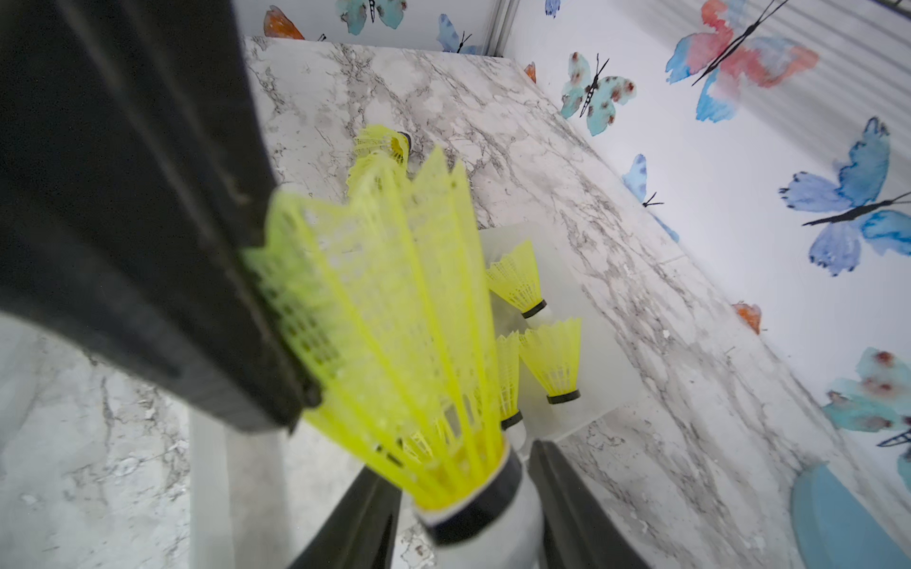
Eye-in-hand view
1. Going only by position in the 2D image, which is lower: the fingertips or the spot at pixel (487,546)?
the spot at pixel (487,546)
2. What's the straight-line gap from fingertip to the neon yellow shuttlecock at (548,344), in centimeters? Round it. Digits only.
17
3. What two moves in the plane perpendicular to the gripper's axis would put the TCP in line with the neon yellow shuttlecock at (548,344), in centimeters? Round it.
right 7 / down 7
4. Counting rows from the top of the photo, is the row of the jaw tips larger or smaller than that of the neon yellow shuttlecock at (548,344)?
larger
